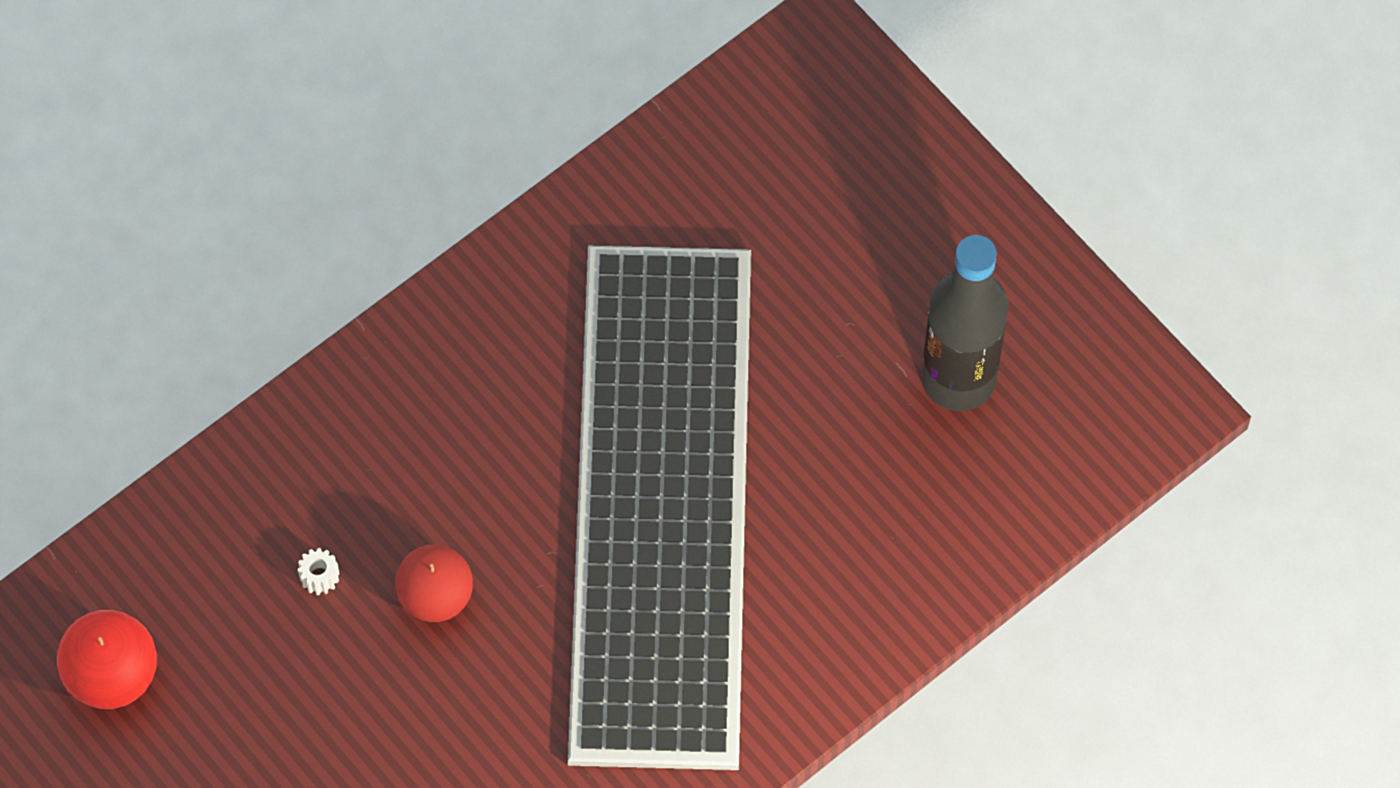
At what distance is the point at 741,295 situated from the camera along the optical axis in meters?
3.696

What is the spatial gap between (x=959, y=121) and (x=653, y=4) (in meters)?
0.780

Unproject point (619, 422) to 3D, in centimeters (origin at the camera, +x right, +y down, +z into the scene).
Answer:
(-6.3, 2.2, 364.9)

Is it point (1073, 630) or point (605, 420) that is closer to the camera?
point (605, 420)

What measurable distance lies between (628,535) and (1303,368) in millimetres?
971

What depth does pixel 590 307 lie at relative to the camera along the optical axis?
12.110 feet

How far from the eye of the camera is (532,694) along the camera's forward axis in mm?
3577

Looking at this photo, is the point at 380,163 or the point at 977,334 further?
the point at 380,163

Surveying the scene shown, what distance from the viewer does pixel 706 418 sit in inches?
143.72

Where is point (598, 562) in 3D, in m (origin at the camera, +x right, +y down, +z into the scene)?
(-0.079, 0.131, 3.604)

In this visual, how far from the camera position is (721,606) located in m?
3.588

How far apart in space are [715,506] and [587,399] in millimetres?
136

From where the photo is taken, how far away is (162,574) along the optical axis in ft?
11.859

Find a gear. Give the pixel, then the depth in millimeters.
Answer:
(316, 563), 3608 millimeters

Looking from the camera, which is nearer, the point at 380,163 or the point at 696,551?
the point at 696,551

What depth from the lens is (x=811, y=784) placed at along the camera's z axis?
4182mm

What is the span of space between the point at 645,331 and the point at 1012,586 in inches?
13.97

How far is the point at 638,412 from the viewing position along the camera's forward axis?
365.6cm
